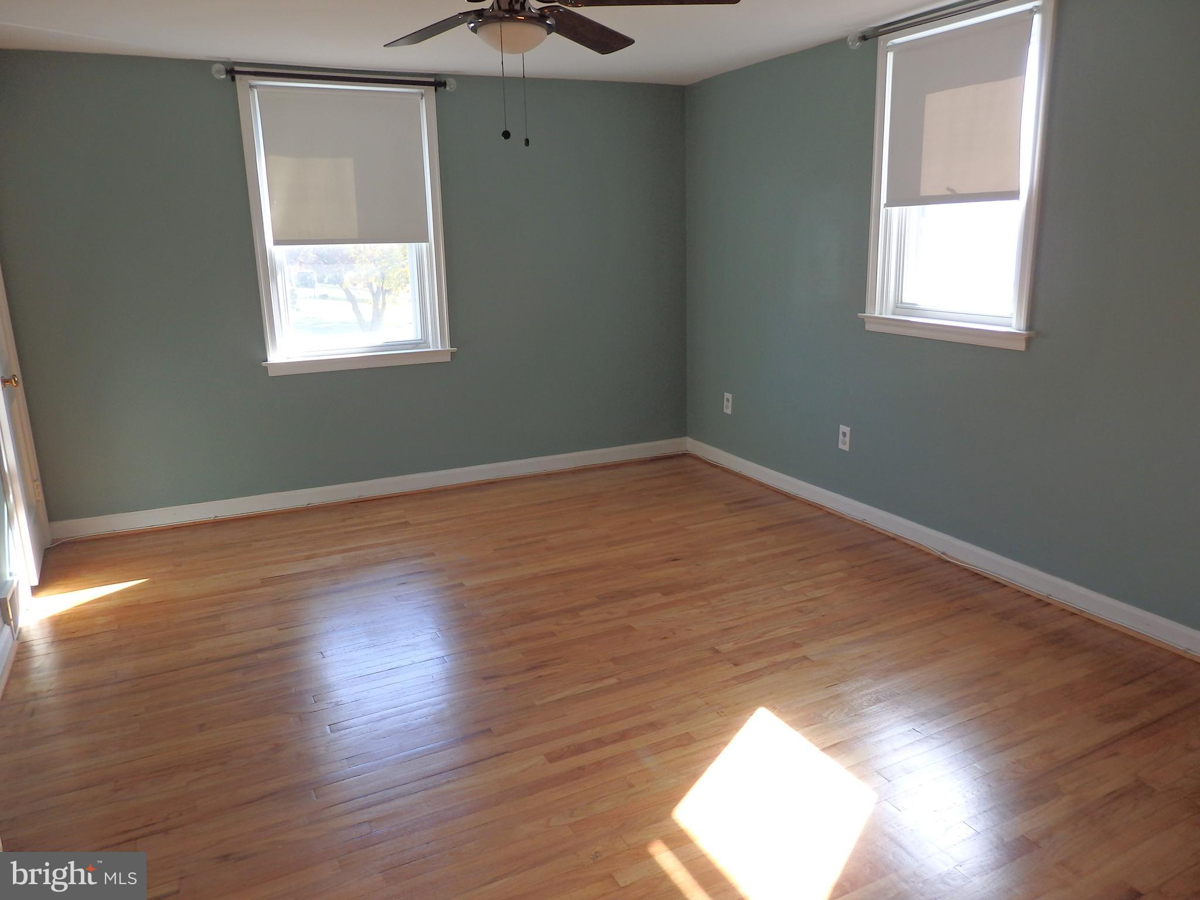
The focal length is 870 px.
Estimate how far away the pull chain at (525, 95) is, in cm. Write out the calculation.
Opposite edges: (522, 54), (527, 146)
Real size ≈ 28.9 cm
Apparent size = √((527 - 522)² + (146 - 54)²) = 92 px
Distance from the camera = focal length · real size / apparent size = 870 · 28.9 / 92 = 273.3 cm
